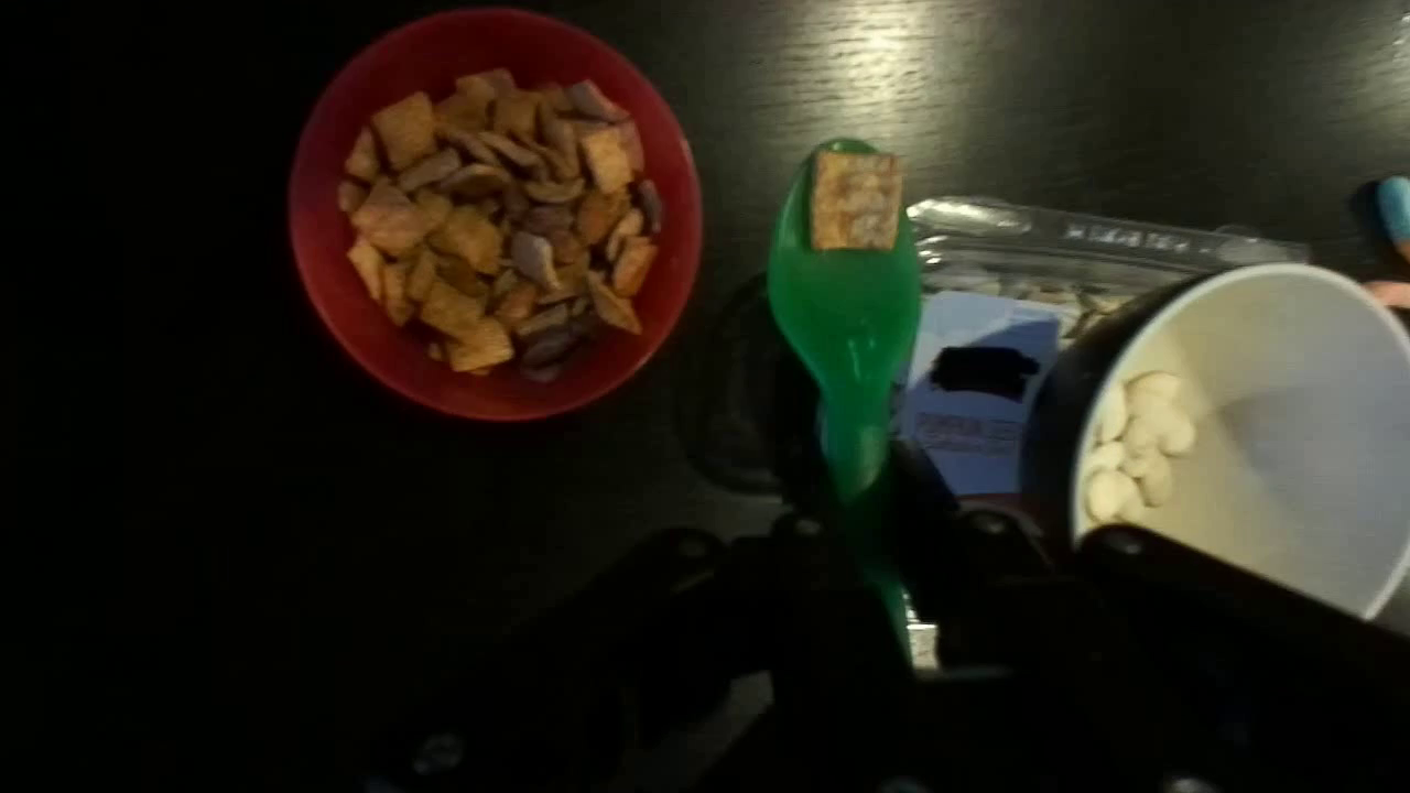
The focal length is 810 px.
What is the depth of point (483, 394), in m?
0.261
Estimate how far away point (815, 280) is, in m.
0.160
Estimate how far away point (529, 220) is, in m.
0.264
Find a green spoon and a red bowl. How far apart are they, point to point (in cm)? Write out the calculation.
Green spoon: at (844, 293), depth ~ 15.8 cm
Red bowl: at (457, 42), depth ~ 24.0 cm
Difference across the image ~ 13.3 cm
Depth difference = 24.0 - 15.8 = 8.2 cm
Distance = sqrt(difference across the image**2 + depth difference**2) = sqrt(13.3**2 + 8.2**2) = 15.6 cm
